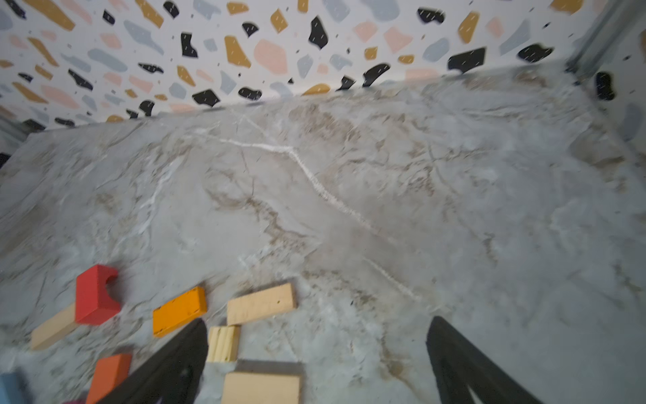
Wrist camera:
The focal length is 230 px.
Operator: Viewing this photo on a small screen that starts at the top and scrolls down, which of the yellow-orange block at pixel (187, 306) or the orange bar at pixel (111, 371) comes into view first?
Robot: the yellow-orange block
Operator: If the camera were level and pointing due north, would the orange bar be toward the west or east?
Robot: west
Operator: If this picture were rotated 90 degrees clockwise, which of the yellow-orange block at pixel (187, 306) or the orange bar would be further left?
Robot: the orange bar
